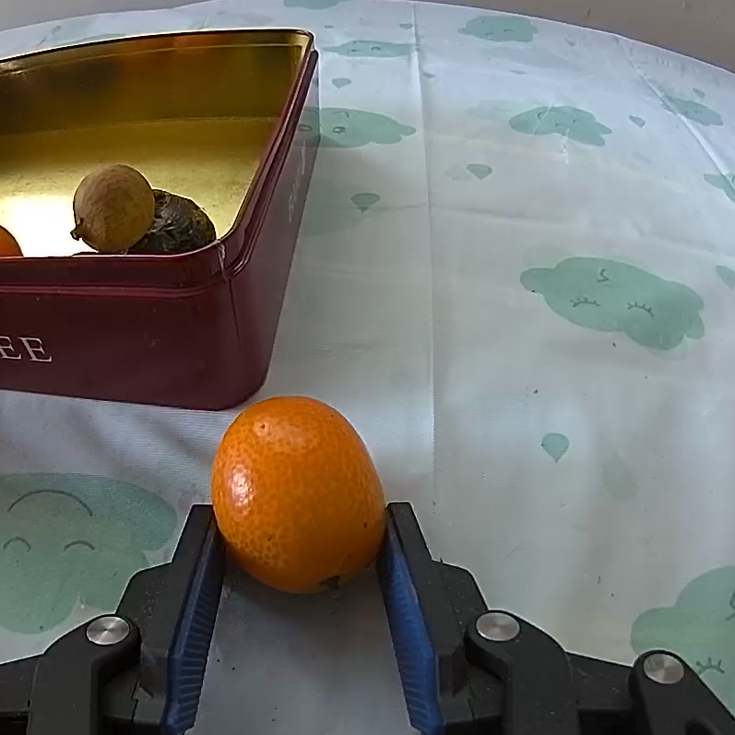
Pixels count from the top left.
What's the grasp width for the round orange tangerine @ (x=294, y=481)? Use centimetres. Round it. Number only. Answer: 3
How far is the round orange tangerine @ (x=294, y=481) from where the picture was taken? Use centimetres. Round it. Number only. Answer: 10
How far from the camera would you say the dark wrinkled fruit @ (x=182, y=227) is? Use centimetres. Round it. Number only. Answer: 17
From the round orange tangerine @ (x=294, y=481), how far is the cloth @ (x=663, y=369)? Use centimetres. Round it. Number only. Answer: 13
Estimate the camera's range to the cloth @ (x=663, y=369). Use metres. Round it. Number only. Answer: 0.16
